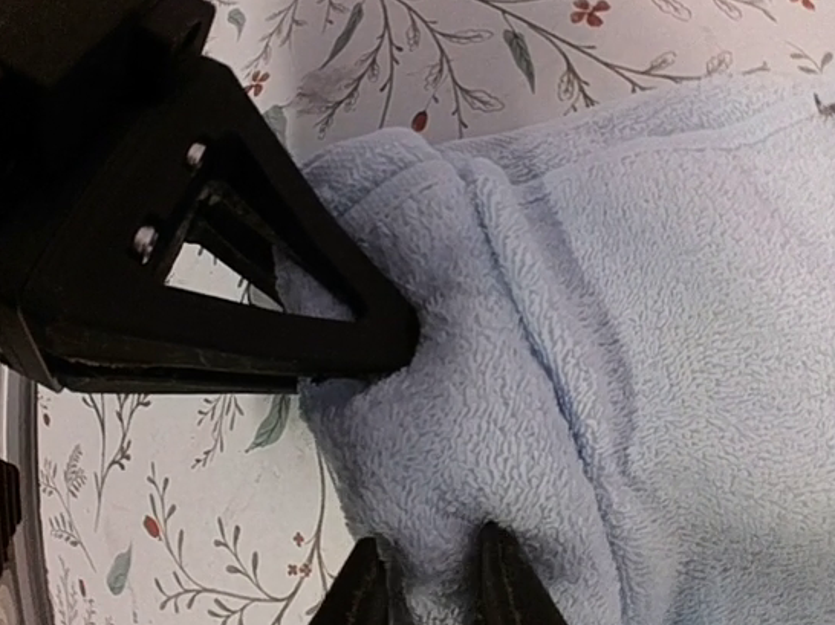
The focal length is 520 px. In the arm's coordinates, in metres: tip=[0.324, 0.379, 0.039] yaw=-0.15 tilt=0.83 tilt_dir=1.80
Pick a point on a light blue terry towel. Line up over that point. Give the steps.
Light blue terry towel: pixel (658, 381)
Where the gripper would land: (447, 549)
Offset right in the picture ≈ 0.046 m
Offset up in the picture ≈ 0.033 m
Picture right, in the arm's axes = (cos(yaw), sin(yaw)) = (cos(-0.15), sin(-0.15)) = (0.989, -0.149)
Picture up, in the arm's axes = (-sin(yaw), cos(yaw)) = (0.149, 0.989)
Move = offset right × picture right + offset up × picture up = 0.046 × (0.989, -0.149) + 0.033 × (0.149, 0.989) = (0.050, 0.026) m
Goal = tip + move = (0.324, 0.379) + (0.050, 0.026) = (0.374, 0.405) m
Length of the move = √(0.050² + 0.026²) = 0.056 m
Lined up before the move (within 0.02 m)? 0.056 ≥ 0.02, so no
